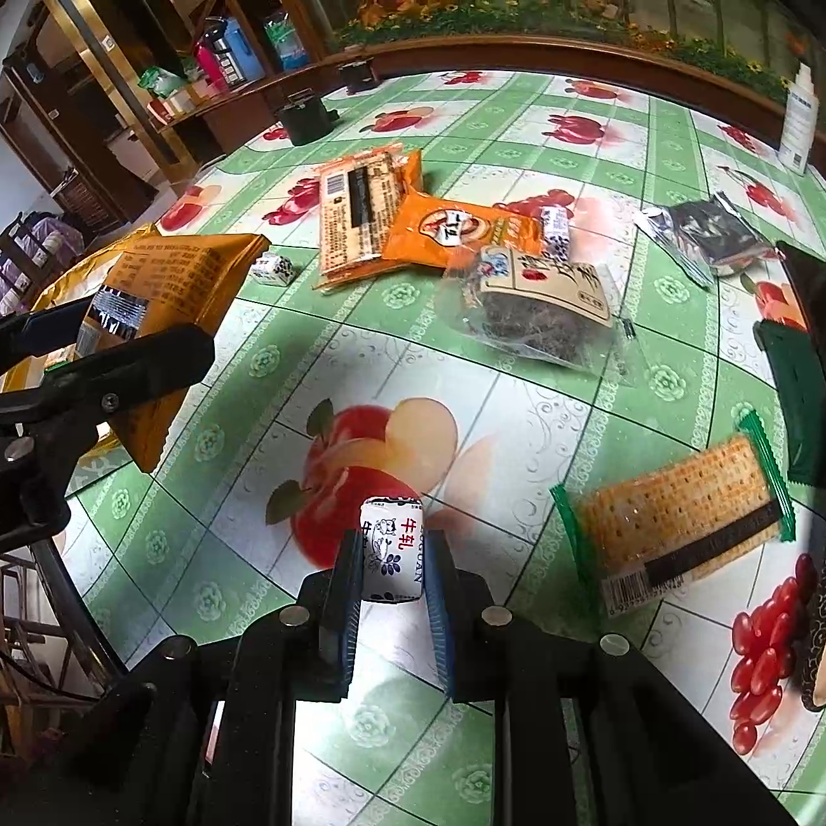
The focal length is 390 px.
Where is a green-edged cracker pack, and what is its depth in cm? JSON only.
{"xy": [680, 518], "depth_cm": 11.2}
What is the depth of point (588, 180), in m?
0.225
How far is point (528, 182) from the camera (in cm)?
23.6
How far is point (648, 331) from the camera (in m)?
0.165
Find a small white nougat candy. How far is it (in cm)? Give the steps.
Position in the image: (392, 553)
Endpoints: (391, 497), (391, 603)
Apparent size = 603 − 497 = 106 px
Physical size ≈ 3.4 cm
Distance = focal length × physical size / apparent size = 390 × 3.4 / 106 = 12.5 cm
